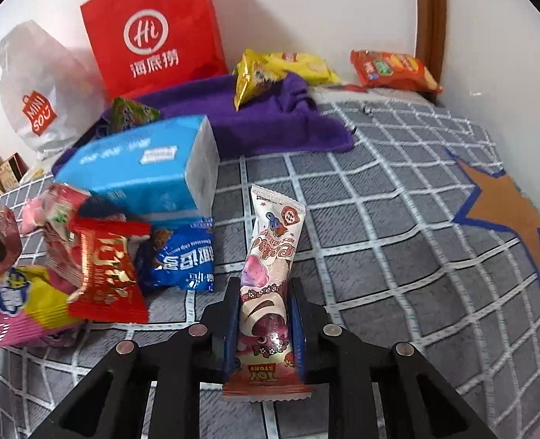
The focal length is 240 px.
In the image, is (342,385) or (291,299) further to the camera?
(291,299)

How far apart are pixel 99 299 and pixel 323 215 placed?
0.536 ft

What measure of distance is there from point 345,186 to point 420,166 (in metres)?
0.093

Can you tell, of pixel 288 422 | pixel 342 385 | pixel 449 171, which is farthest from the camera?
pixel 449 171

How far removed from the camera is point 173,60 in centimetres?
31.4

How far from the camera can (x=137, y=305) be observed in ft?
0.415

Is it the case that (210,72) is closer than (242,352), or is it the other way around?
(242,352)

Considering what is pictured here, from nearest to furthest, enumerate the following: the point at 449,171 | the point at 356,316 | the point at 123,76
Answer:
the point at 356,316
the point at 449,171
the point at 123,76

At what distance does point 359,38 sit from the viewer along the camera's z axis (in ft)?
1.292

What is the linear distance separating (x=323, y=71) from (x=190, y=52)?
0.747ft

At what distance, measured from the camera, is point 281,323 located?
9.5 cm

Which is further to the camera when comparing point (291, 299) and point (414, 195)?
point (414, 195)

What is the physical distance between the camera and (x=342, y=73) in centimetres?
44.2

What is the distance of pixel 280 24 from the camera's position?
37.3 centimetres

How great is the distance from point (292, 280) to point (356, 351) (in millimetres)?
49

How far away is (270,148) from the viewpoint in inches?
8.97

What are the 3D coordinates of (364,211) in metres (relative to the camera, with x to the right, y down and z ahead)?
(0.071, -0.006, 0.172)

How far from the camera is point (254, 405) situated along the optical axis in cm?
9.3

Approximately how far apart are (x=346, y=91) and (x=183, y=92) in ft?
0.914

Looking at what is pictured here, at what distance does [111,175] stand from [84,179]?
3.1cm

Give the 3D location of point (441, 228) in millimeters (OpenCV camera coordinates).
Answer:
(133, 6, 152)

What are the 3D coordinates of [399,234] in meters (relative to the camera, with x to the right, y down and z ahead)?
(0.094, 0.010, 0.156)

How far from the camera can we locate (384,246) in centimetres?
15.2
